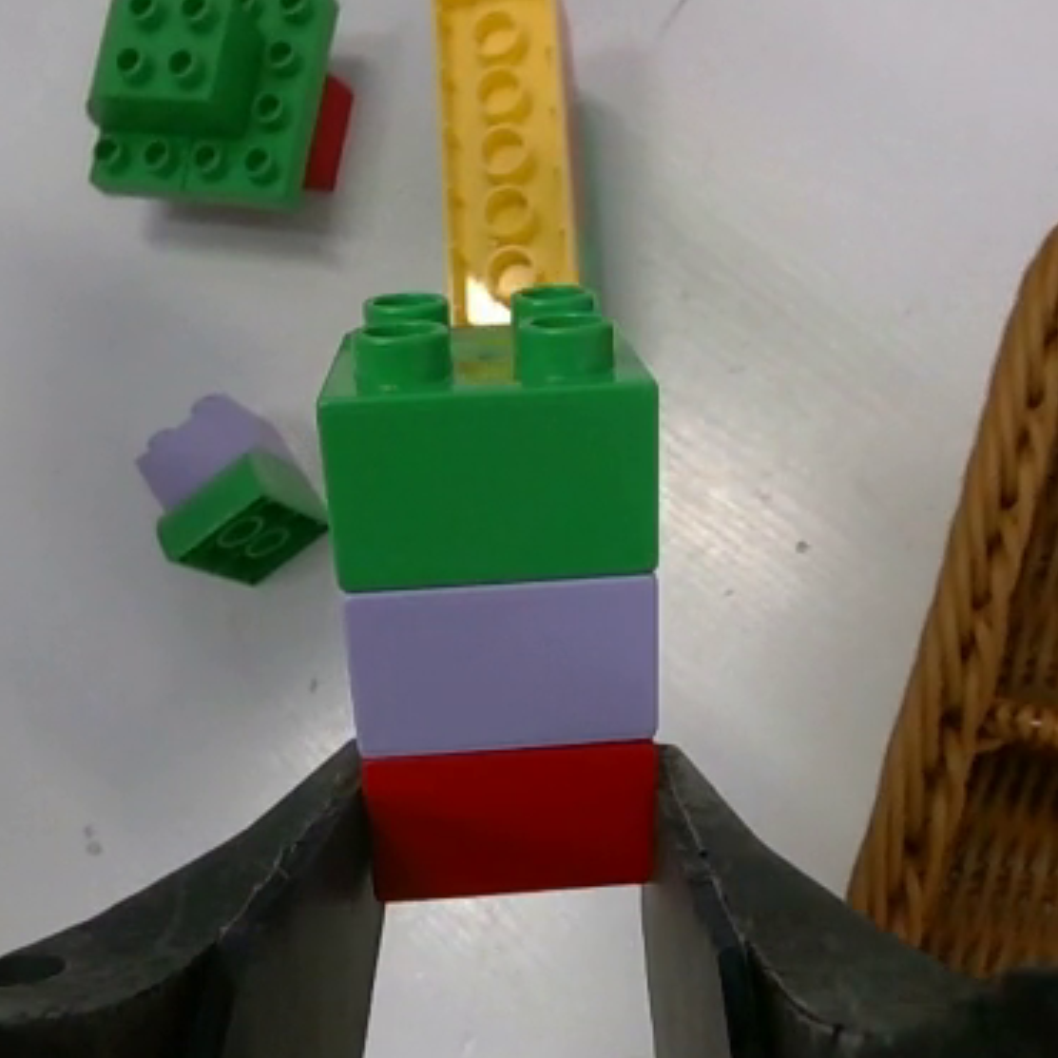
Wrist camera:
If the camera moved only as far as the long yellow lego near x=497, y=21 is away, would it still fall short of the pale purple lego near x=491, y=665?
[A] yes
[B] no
[B]
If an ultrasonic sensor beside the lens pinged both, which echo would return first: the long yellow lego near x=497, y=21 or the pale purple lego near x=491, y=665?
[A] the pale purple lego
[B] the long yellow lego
[A]
